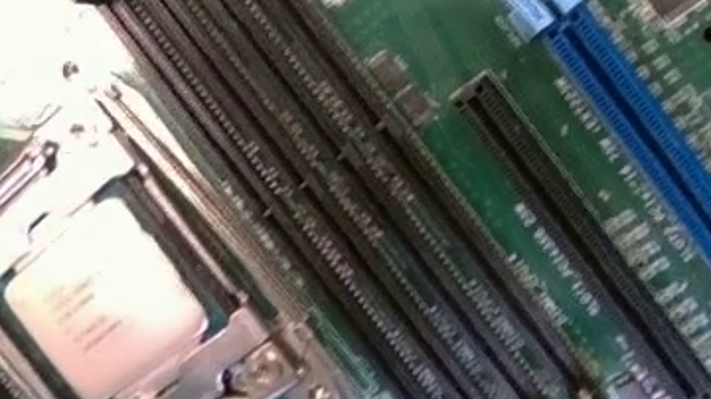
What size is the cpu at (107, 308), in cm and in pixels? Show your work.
Actual span ~ 3.8 cm
Opposite edges: (53, 243), (155, 366)
Span in the image = sqrt((155 - 53)**2 + (366 - 243)**2) = 160 px
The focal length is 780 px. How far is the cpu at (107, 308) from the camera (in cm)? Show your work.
Depth = focal length * actual span / span in the image = 780 * 3.8 / 160 = 18.5 cm
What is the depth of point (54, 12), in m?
0.177
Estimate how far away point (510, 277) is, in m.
0.161
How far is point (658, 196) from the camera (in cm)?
15.1
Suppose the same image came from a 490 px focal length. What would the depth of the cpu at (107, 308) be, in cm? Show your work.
Depth = focal length * actual span / span in the image = 490 * 3.8 / 160 = 11.6 cm
